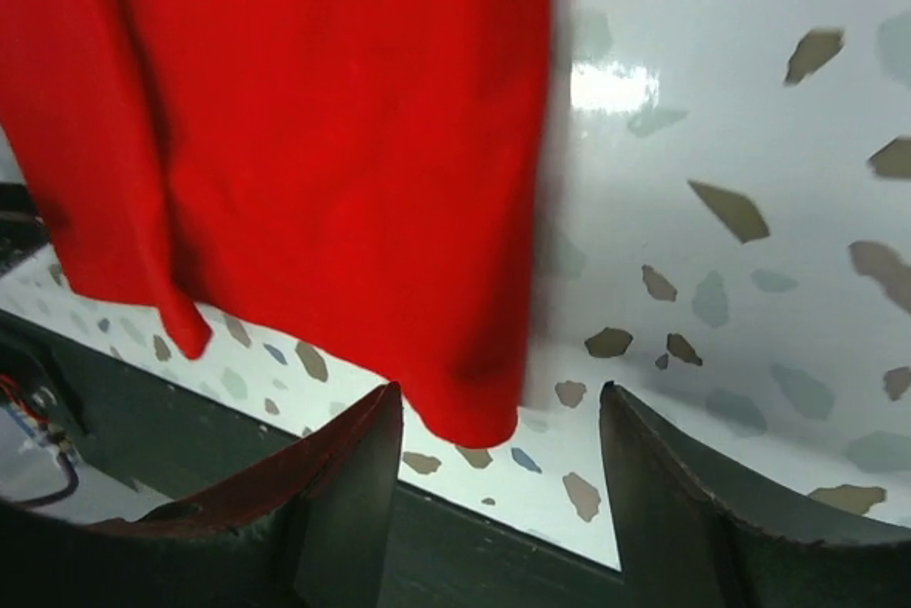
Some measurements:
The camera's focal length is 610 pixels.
Which side of the fingers is the red fabric at (x=285, y=136) on, and how far over?
0.059 meters left

Would the red fabric at (x=285, y=136) remain out ahead of the end effector after it moves 0.1 meters forward?
no

